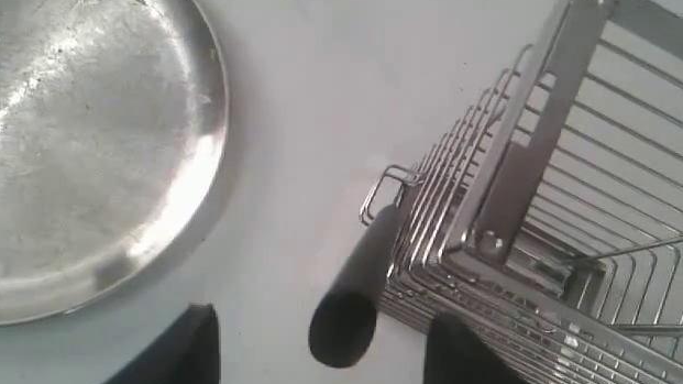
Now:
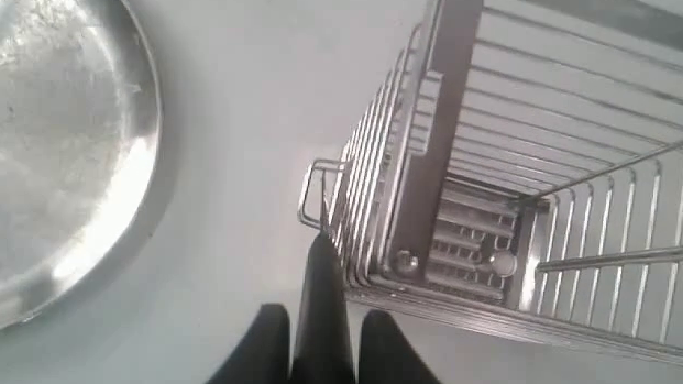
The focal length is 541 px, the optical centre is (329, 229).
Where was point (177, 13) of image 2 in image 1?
[251, 33]
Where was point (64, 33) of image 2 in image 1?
[145, 42]
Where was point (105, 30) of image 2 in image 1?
[183, 42]
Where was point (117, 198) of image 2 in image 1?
[175, 201]
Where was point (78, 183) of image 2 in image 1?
[141, 182]
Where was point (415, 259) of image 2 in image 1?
moved
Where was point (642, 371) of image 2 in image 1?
out of view
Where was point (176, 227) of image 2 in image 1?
[228, 234]
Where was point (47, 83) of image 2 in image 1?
[124, 85]
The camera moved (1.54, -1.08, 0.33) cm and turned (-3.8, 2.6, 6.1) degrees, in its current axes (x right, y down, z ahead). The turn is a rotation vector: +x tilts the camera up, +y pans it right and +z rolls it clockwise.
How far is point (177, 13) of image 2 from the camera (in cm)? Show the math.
Same point in image 1: (251, 33)
Lens distortion: small
With the camera's turn undone = (251, 33) rotated by (3.8, -2.6, -6.1) degrees = (200, 1)
Parallax in x = 200 - 177 = 23 px
Pixels from centre = 200 - 329 = -129 px
Depth = (focal length · move right - pixels from centre · move ahead) / parallax = (541 · 1.54 - (-129) · 0.33) / 23 = (833.14 - (-42.57)) / 23 = 875.71 / 23 = 38.1 cm
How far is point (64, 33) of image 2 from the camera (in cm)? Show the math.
Same point in image 1: (145, 42)
Lens distortion: small
With the camera's turn undone = (145, 42) rotated by (3.8, -2.6, -6.1) degrees = (90, 20)
Parallax in x = 90 - 64 = 26 px
Pixels from centre = 90 - 329 = -239 px
Depth = (focal length · move right - pixels from centre · move ahead) / parallax = (541 · 1.54 - (-239) · 0.33) / 26 = (833.14 - (-78.87)) / 26 = 912.01 / 26 = 35.1 cm
